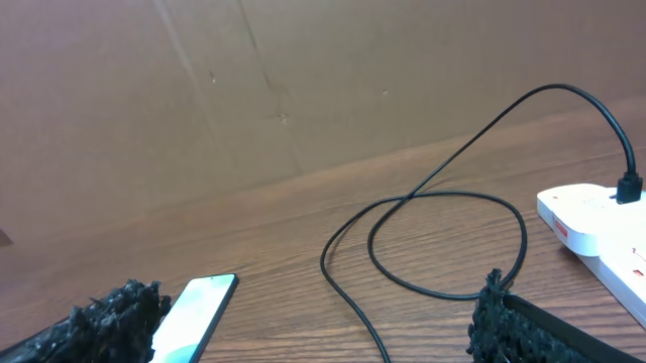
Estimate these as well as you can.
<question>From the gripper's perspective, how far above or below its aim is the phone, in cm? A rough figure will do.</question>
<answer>23 cm down in the wrist view.</answer>
